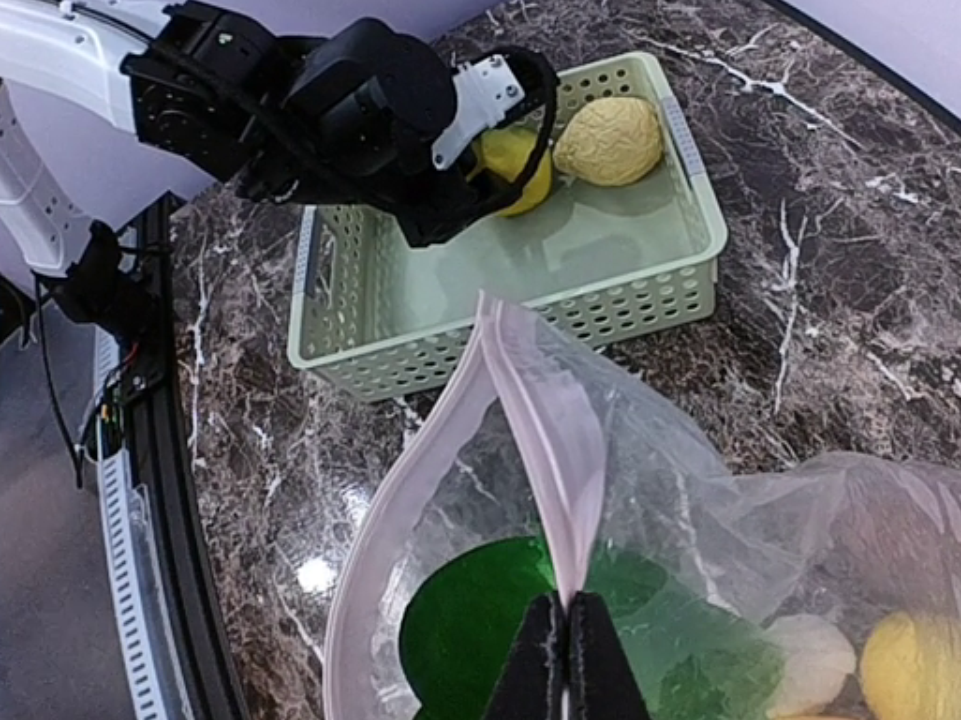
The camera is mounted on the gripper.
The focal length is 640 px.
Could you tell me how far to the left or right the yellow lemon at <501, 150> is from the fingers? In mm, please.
left by 49 millimeters
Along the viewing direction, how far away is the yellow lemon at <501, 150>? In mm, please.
462 millimeters
